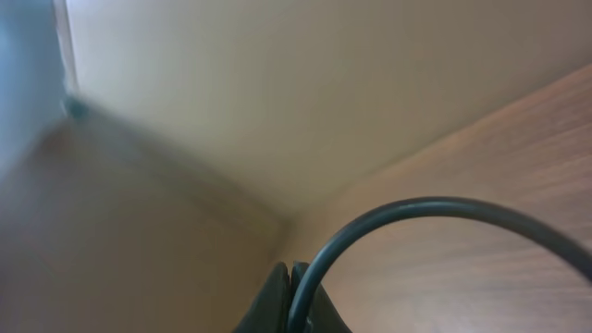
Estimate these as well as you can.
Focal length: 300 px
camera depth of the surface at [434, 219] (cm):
41.9
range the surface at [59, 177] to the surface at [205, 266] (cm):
46.6
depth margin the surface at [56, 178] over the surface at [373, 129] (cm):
22.8
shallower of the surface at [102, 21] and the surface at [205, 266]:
surface at [102, 21]
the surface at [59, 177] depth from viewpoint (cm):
80.8
